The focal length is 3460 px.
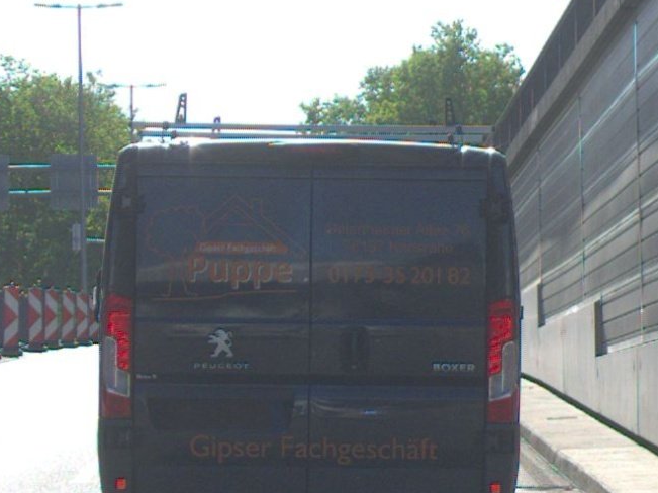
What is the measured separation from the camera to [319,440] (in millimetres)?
16060

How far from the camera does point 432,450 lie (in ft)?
52.6

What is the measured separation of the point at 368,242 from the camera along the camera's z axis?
52.7 feet

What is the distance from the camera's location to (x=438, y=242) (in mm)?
16073

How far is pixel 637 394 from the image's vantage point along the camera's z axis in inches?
1162

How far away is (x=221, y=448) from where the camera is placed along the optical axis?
52.7 ft
